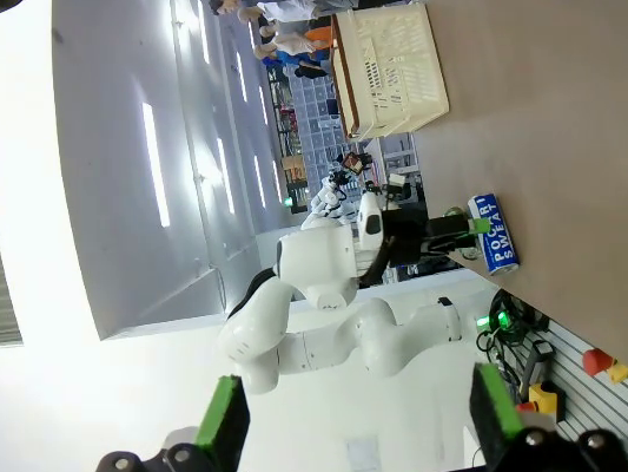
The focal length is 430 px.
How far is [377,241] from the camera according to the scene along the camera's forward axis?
582 millimetres

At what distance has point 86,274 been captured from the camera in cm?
193.5

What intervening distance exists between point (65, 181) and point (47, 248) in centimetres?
35.7

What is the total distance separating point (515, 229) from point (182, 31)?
4.052 metres

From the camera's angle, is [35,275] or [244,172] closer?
[35,275]

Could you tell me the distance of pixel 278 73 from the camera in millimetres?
6423

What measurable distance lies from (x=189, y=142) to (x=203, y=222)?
2.427ft

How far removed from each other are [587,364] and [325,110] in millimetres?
5832

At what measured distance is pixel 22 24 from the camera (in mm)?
1753

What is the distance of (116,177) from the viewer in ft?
7.779

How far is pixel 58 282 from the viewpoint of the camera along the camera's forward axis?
1.924 m

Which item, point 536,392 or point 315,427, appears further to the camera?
point 315,427

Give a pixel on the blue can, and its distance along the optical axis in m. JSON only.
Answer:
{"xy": [493, 234], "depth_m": 0.633}

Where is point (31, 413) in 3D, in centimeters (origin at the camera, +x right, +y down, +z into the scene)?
(-176.4, 108.7, 210.4)

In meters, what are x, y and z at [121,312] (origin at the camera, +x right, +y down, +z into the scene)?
(-1.074, 0.419, 2.214)

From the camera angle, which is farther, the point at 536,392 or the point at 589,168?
the point at 536,392

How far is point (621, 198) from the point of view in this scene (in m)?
0.328

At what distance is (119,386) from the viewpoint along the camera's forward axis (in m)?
1.991
